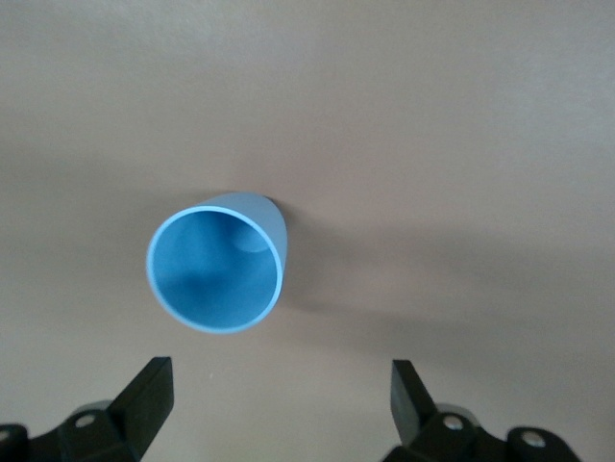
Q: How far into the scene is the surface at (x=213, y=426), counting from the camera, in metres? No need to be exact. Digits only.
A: 0.37
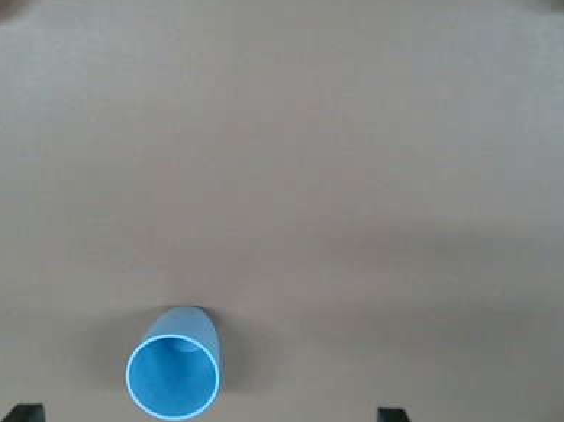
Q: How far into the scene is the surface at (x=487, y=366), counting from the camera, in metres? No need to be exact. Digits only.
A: 0.59
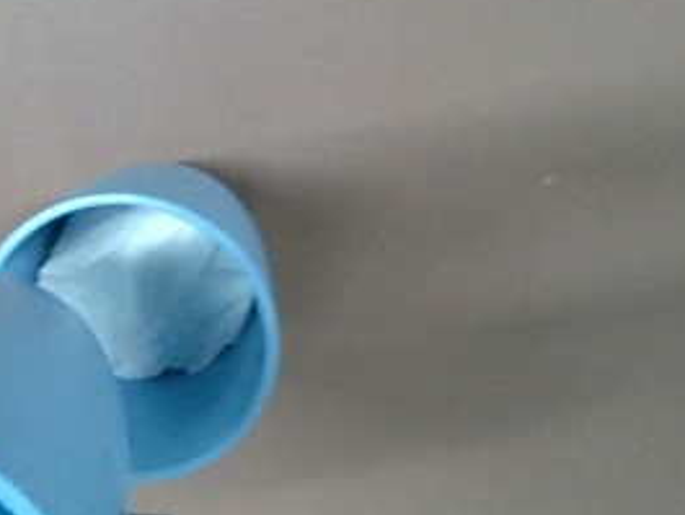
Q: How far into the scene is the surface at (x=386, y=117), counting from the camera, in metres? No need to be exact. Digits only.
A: 0.34
